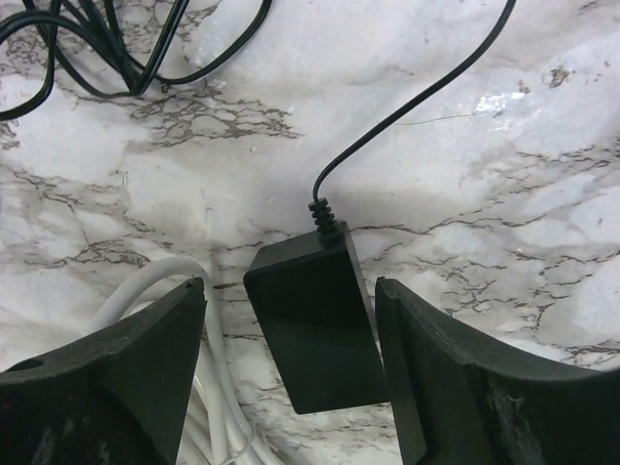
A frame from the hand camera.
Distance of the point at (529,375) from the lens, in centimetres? roughly 6.0 cm
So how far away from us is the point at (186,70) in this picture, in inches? roughly 6.4 in
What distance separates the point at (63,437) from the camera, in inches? roughly 2.5 in
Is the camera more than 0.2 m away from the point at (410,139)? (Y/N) N
